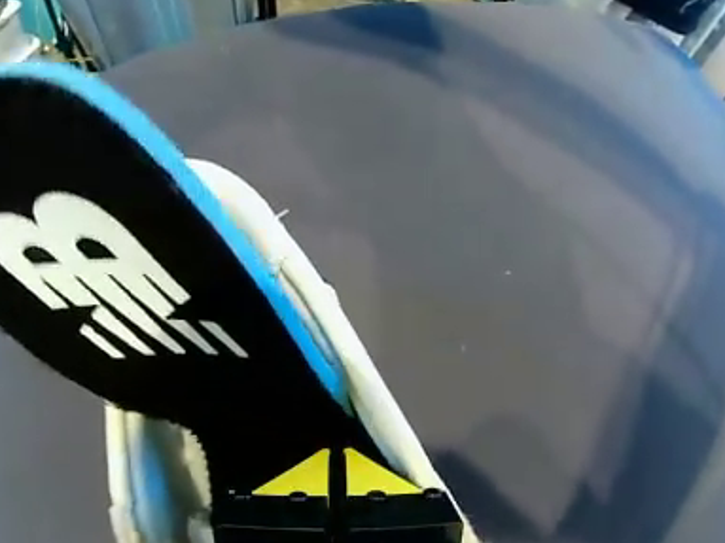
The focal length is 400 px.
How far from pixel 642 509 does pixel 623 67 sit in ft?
1.488

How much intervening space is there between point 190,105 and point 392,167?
0.148 m

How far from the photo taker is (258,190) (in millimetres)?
222

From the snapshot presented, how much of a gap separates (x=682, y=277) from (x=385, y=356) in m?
0.248

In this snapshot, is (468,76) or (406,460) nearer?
(406,460)

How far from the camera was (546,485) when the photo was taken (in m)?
0.172

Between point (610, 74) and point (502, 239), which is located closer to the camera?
point (502, 239)

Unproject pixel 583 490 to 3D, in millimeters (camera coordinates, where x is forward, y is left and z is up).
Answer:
(172, -125, -118)

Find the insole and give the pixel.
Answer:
(99, 292)

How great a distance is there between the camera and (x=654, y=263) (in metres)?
0.239

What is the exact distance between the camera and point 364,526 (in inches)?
2.76

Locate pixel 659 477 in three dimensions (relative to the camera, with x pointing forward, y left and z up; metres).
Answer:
(0.177, -0.193, -0.125)

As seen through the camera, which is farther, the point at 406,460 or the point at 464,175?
the point at 464,175

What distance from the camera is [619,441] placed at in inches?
7.28

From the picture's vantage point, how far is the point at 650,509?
168mm

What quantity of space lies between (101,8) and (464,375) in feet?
2.232

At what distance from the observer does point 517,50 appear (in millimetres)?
321

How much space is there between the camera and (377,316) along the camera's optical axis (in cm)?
19.9
